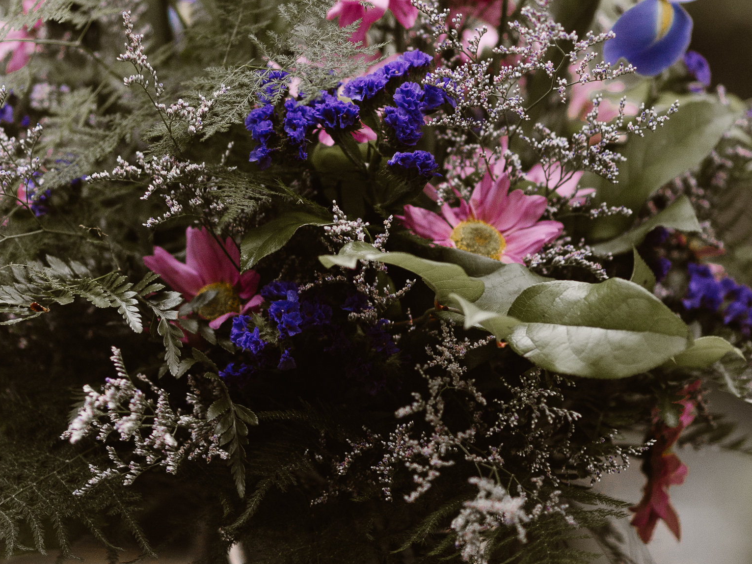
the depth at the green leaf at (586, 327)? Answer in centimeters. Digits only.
93.9

